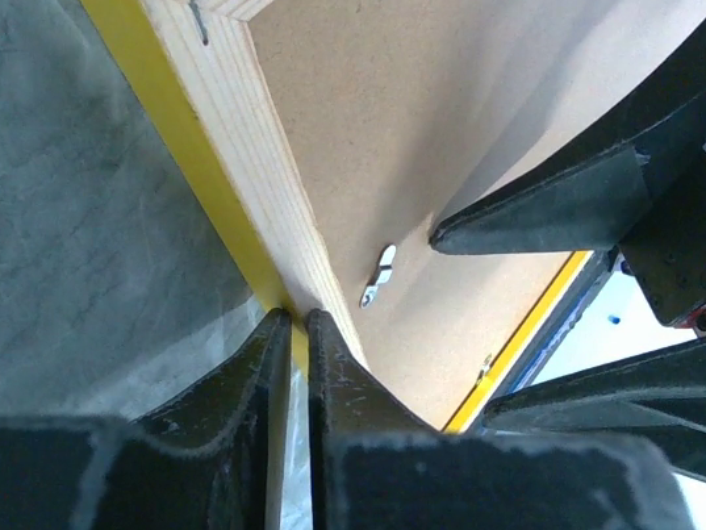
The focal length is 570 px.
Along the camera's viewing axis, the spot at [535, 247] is 212 millimeters out.
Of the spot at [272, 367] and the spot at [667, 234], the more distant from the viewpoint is the spot at [667, 234].
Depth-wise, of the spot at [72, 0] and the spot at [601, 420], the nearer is the spot at [72, 0].
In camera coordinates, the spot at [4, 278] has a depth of 96 millimeters.
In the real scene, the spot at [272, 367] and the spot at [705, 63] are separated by 153 millimeters, point to point.
